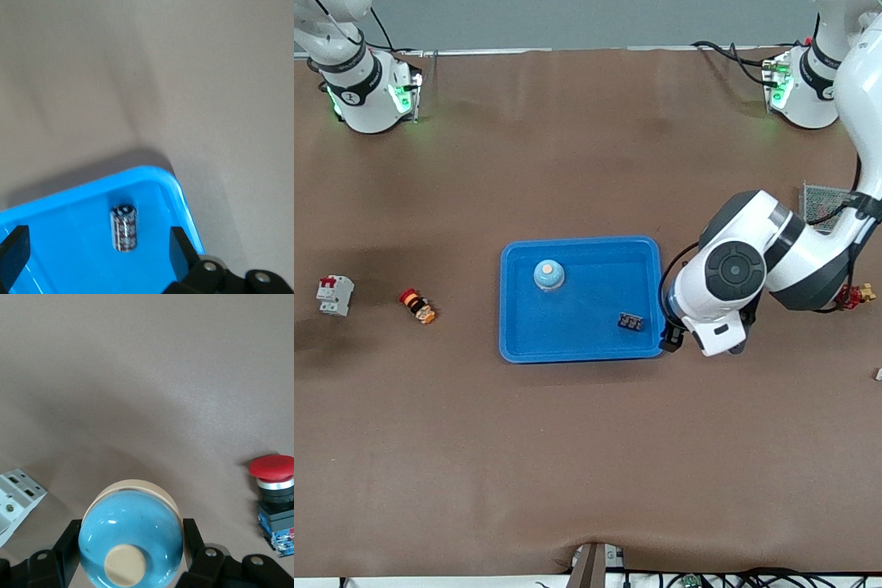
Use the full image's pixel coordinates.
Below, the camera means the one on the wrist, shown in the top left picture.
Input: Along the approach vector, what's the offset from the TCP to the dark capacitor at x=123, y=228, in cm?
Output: ~9.5 centimeters
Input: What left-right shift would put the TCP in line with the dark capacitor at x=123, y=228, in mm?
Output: right by 21 millimeters
